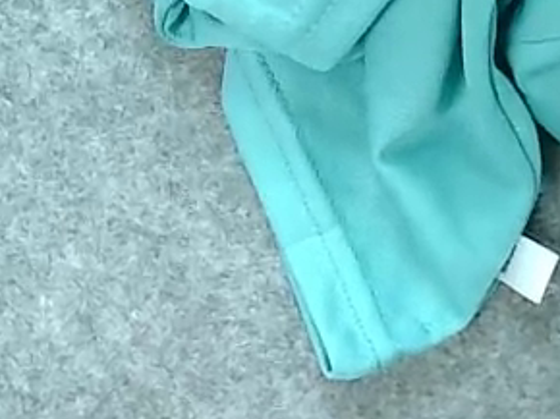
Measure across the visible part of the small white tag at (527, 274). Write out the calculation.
Physical size ≈ 1.3 cm
Edges: (518, 292), (542, 245)
Size in pixels = √((542 − 518)² + (292 − 245)²) = 53 px
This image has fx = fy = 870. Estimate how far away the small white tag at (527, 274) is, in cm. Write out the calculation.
Distance = focal length × physical size / size in pixels = 870 × 1.3 / 53 = 21.3 cm
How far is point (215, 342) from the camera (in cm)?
25.4
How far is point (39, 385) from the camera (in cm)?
26.5
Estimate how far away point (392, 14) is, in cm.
19.7
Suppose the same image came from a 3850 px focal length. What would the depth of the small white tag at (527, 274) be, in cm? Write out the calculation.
Distance = focal length × physical size / size in pixels = 3850 × 1.3 / 53 = 94.4 cm
